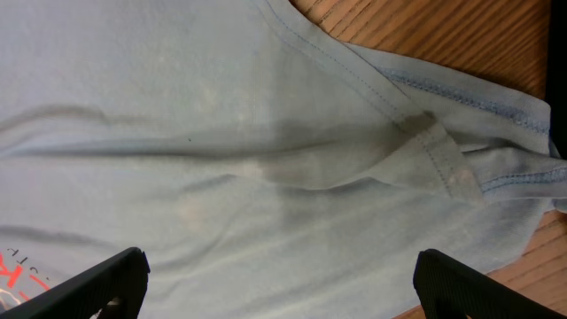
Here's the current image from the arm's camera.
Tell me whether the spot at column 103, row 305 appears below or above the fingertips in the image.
below

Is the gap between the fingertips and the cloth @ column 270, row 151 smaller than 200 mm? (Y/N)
Y

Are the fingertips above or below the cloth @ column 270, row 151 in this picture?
below

